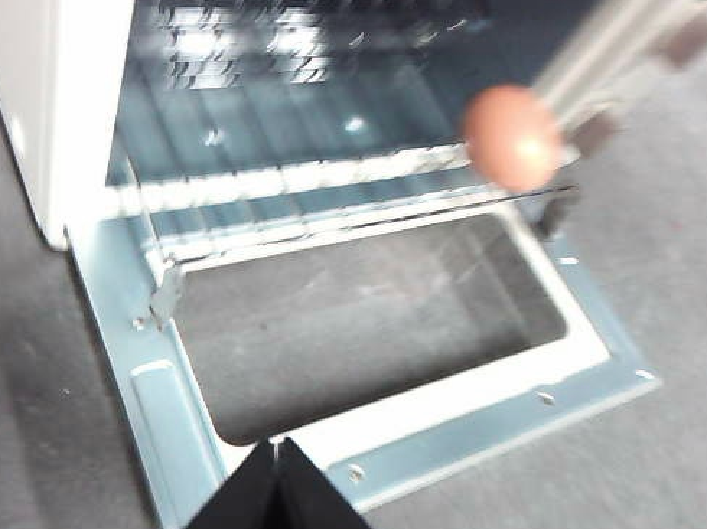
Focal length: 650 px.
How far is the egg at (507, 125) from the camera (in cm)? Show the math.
True size: about 6.1 cm
Edge pixels: (495, 87), (529, 189)
Size in the image = sqrt((529 - 495)^2 + (189 - 87)^2) = 108 px
Depth = focal length * true size / size in the image = 650 * 6.1 / 108 = 36.7 cm
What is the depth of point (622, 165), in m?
0.553
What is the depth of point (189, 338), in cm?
34.1
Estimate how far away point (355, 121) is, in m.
0.440
